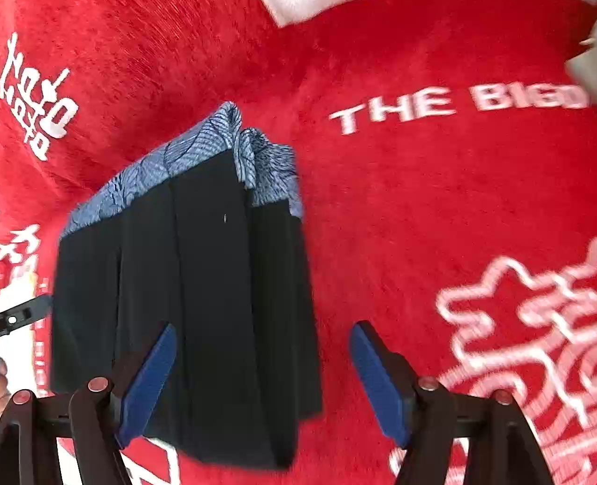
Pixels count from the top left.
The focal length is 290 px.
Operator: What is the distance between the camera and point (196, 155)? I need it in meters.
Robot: Roughly 0.145 m.
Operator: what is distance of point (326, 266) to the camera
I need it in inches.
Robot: Roughly 7.1 in.
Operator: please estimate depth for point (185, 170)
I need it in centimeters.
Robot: Roughly 14.9 cm.
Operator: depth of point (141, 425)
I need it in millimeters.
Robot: Roughly 63 mm.
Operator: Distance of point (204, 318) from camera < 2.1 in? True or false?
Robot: False.
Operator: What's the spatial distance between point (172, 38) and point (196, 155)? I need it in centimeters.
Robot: Roughly 12.1 cm.
